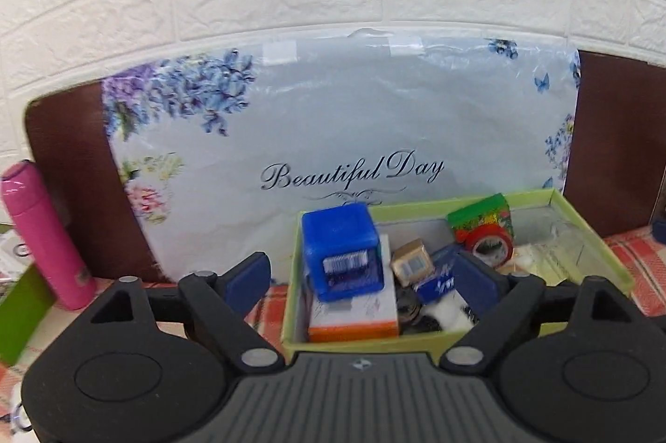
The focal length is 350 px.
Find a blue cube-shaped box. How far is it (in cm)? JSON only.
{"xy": [341, 238], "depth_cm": 24.5}
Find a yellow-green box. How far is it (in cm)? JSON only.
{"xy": [527, 204], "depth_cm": 35.0}
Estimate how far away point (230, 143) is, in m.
0.304
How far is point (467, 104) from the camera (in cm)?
30.6
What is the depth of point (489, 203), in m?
0.332
